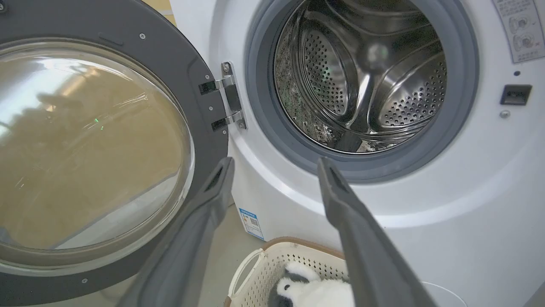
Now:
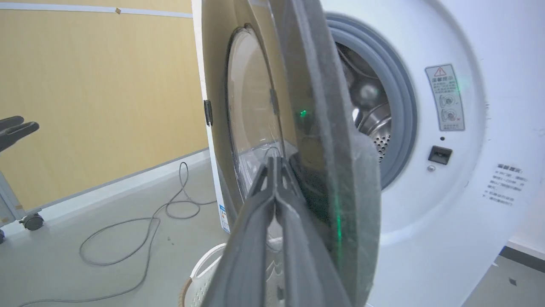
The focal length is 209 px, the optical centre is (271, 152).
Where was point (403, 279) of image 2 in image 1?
[477, 251]
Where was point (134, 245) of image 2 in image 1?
hidden
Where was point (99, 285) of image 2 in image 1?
out of view
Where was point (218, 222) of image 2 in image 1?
[241, 227]
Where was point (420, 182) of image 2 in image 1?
[492, 133]
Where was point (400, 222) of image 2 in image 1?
[468, 187]
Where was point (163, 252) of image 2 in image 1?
hidden
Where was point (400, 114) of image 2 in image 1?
[458, 53]
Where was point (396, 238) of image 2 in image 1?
[466, 206]
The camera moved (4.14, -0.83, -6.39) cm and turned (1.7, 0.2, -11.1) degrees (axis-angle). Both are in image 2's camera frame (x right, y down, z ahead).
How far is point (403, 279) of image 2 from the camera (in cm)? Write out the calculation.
Same point in image 1: (477, 251)
Lens distortion: too large to triangulate
Estimated depth ≈ 35.5 cm
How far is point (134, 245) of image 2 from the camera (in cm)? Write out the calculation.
Same point in image 1: hidden, so can't triangulate
Estimated depth ≈ 72.5 cm
